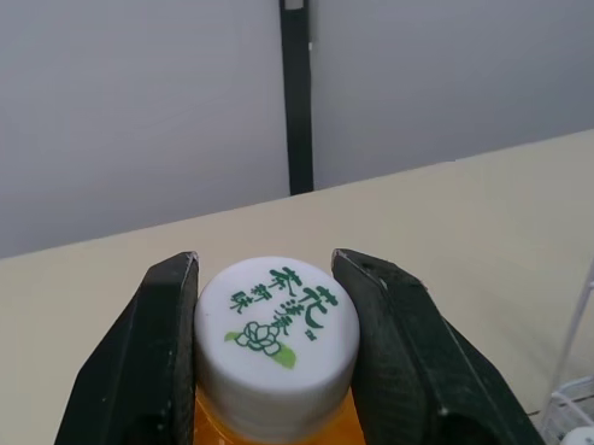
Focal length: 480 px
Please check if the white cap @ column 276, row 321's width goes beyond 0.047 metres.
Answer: no
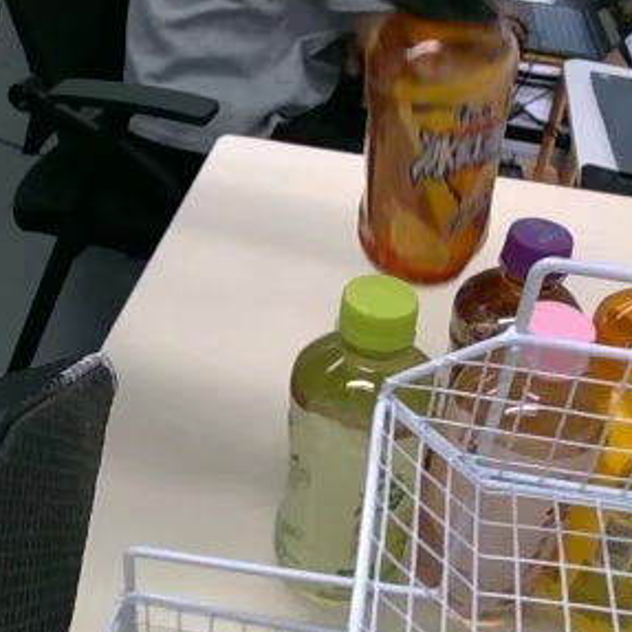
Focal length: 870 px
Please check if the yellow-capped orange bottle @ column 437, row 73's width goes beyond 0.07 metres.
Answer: no
